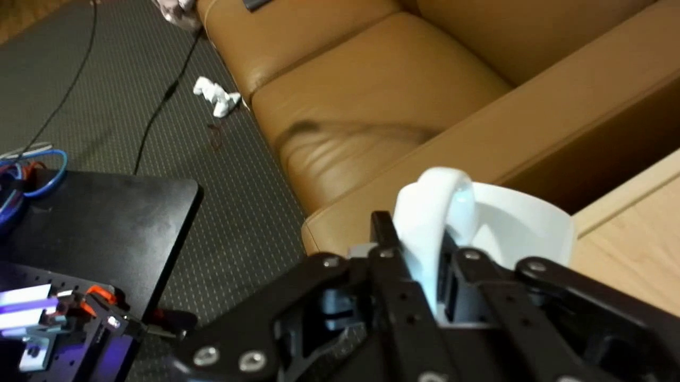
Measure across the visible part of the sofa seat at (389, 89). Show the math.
Actual size ≈ 51.0 cm
Edge pixels: (278, 155), (462, 46)
Apparent size = √((462 − 278)² + (155 − 46)²) = 214 px
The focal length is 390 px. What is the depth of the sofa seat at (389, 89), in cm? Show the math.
Distance from the camera = focal length × actual size ÷ apparent size = 390 × 51.0 ÷ 214 = 92.9 cm
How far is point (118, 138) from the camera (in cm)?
191.8
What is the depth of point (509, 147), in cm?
45.4
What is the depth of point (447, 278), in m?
0.134
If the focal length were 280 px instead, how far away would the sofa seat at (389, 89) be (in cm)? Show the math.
Distance from the camera = focal length × actual size ÷ apparent size = 280 × 51.0 ÷ 214 = 66.7 cm
